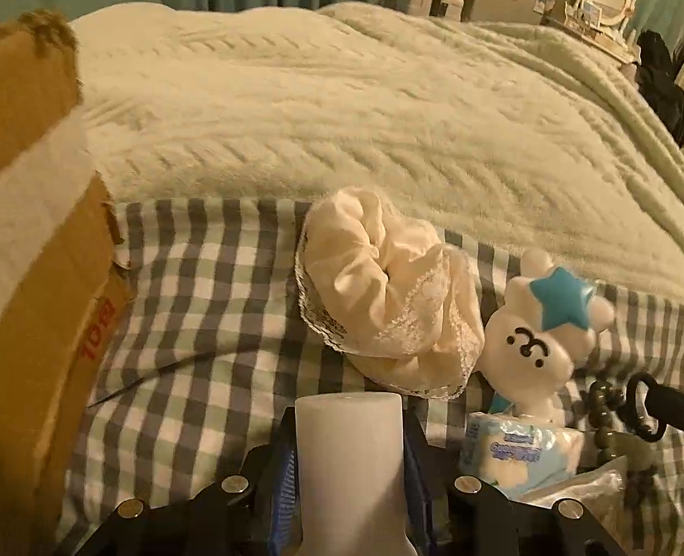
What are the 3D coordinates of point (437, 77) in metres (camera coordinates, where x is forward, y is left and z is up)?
(0.310, -0.094, 0.210)

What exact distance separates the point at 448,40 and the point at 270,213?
0.409m

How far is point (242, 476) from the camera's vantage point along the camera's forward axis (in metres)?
0.078

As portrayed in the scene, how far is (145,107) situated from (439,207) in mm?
216

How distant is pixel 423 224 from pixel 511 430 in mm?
90

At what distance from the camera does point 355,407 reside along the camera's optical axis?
0.312ft

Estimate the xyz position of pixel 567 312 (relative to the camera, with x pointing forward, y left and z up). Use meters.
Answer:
(0.118, -0.089, -0.011)

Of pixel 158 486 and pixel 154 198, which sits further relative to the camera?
pixel 154 198

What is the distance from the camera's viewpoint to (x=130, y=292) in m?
0.156

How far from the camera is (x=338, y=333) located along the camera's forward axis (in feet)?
0.429

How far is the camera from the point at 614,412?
0.143 m

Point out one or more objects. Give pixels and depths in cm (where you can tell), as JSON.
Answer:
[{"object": "white plush bunny", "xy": [533, 339], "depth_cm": 12.2}, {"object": "white bottle", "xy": [348, 453], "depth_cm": 8.8}, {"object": "checked cloth", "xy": [203, 305], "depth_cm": 15.0}, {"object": "pale blue tissue pack", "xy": [516, 453], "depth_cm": 10.1}, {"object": "cream scrunchie", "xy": [391, 311], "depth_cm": 11.9}, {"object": "bead bracelet", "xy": [605, 396]}]

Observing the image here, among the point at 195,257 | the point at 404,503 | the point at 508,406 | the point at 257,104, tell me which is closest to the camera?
the point at 404,503

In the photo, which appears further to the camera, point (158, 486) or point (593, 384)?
point (593, 384)

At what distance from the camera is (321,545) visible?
0.079 metres

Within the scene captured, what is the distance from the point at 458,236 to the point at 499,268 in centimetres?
2.6

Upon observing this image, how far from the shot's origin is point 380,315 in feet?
0.392

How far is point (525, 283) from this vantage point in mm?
132
